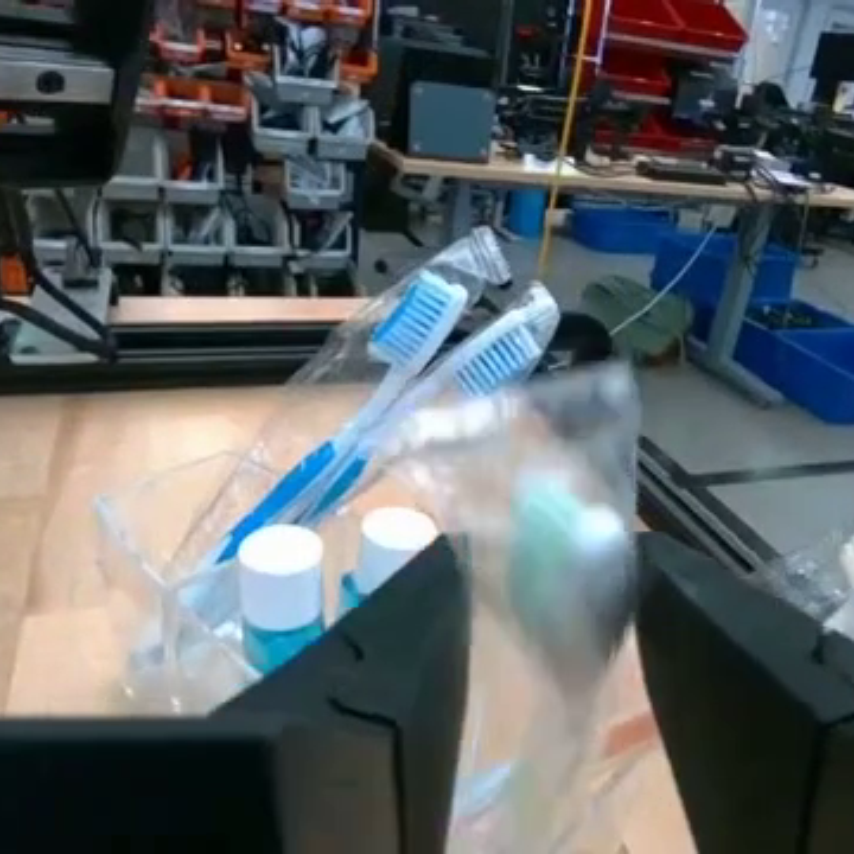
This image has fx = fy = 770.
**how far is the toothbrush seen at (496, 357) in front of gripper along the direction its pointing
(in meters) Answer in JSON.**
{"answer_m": 0.091}

